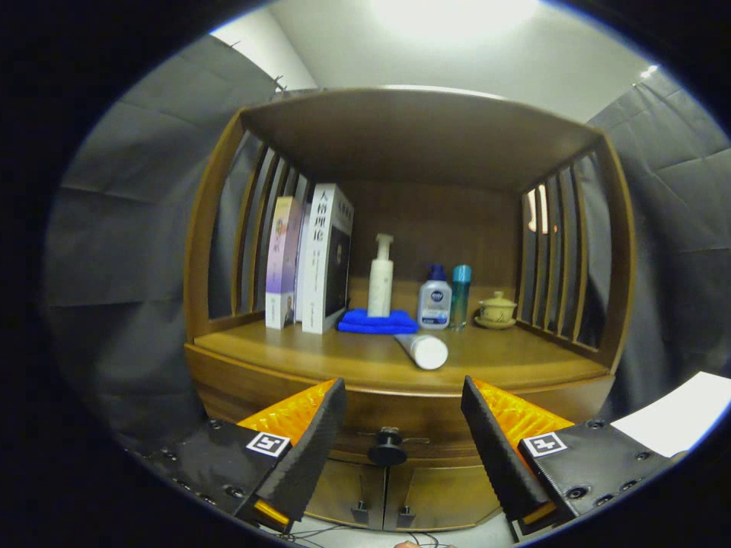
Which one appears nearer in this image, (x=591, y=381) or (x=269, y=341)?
(x=591, y=381)

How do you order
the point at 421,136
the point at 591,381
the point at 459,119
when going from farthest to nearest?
the point at 421,136 > the point at 459,119 > the point at 591,381

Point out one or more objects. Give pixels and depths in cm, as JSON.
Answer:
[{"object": "white pump bottle", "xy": [381, 278], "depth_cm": 46.2}, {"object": "dark round knob", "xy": [387, 449], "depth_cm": 17.2}, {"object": "white tube", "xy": [423, 350], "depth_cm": 24.2}, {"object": "lidded cup", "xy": [496, 310], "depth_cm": 42.5}, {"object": "folded blue cloth", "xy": [375, 322], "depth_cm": 40.2}, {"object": "countertop stand books", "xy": [312, 259], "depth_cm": 38.0}]

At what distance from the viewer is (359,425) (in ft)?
0.67

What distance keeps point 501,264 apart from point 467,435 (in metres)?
0.45

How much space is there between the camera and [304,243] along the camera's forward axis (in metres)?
0.42

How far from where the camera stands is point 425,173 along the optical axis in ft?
1.60

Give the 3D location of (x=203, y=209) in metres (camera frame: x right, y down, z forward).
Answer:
(-0.220, -0.098, 0.269)

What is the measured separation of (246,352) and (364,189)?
19.07 inches

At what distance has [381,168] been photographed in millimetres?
493

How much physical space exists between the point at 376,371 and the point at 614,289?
1.005ft

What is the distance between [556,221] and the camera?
35.4 centimetres

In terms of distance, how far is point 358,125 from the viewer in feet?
1.07

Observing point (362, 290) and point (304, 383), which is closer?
point (304, 383)

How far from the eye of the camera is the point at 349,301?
1.767 feet

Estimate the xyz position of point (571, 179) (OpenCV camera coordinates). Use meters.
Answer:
(0.336, -0.196, 0.285)

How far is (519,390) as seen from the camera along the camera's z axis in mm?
185

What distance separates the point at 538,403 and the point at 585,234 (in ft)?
0.94
